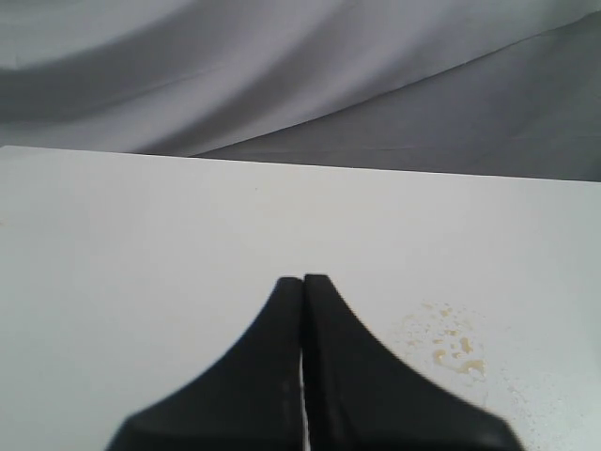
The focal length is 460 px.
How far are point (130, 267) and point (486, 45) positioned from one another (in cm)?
93.3

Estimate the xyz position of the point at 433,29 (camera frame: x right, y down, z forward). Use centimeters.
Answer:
(29.8, -38.8, 103.2)

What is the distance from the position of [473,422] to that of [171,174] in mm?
629

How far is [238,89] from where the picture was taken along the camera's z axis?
3.539ft

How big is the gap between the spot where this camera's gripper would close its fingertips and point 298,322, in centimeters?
3.0

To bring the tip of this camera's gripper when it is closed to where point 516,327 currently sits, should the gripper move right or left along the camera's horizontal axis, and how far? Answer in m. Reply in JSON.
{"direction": "right", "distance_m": 0.184}

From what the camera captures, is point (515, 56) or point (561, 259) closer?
point (561, 259)

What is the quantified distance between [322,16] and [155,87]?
0.423 m

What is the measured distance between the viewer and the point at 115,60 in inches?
41.70

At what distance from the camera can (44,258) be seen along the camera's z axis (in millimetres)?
468

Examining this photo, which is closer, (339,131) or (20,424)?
(20,424)

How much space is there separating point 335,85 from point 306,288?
1031 mm

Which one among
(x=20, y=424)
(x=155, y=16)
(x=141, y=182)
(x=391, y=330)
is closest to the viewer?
(x=20, y=424)

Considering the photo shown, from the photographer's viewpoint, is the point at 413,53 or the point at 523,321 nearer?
the point at 523,321

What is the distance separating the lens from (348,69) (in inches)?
42.20

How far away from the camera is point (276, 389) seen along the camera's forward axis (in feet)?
0.214

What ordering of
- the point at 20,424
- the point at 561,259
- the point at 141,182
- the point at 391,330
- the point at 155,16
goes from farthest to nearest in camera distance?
the point at 155,16
the point at 141,182
the point at 561,259
the point at 391,330
the point at 20,424

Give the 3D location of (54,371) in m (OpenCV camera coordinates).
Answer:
(-0.181, 0.124, 0.346)

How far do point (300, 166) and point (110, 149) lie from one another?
68.1 centimetres

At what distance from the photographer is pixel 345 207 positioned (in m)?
0.578

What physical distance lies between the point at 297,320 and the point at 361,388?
0.027 metres

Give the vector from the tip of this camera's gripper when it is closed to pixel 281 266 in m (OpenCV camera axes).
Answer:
(-0.019, 0.031, 0.348)

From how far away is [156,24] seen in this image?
101.5 cm

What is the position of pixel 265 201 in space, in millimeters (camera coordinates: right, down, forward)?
(-43, -4, 584)

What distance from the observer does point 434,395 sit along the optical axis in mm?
64

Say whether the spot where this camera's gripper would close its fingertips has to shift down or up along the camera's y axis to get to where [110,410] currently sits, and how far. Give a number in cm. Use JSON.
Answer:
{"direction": "down", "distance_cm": 10.8}

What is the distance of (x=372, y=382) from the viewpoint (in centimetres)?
6.8
